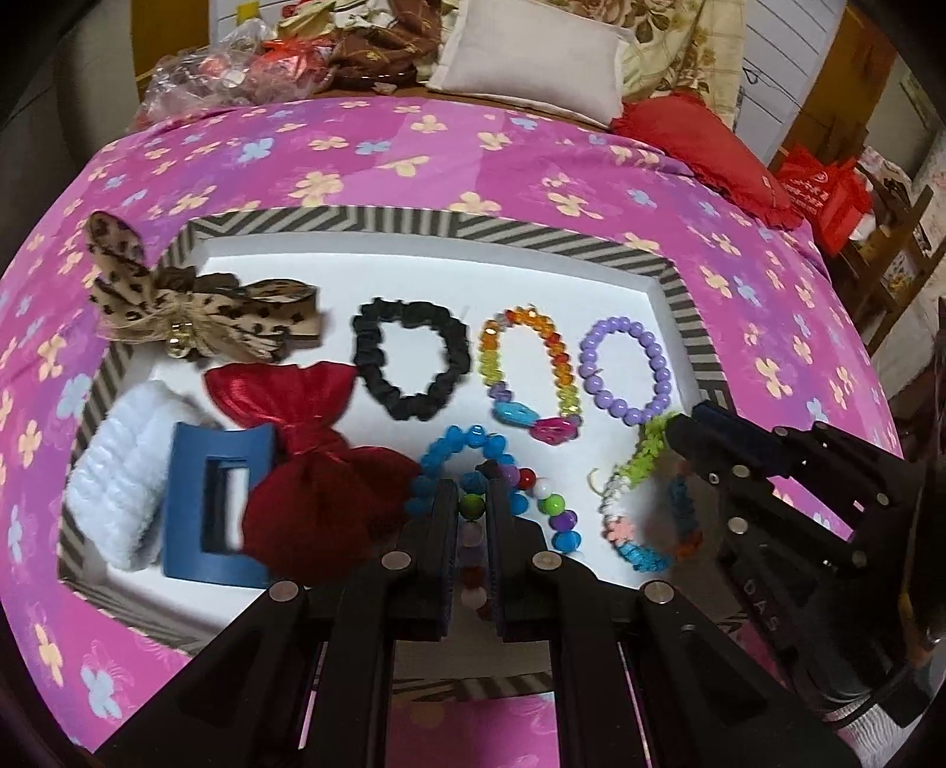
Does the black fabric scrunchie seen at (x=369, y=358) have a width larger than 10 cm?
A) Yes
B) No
B)
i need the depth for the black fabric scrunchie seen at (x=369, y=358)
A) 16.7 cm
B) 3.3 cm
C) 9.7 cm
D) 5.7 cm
A)
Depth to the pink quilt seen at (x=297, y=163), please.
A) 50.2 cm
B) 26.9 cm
B)
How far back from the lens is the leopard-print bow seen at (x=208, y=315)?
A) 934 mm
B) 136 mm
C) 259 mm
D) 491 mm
B)
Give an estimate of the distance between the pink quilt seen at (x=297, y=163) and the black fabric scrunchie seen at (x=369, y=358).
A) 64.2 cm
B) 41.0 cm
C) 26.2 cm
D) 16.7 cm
C)
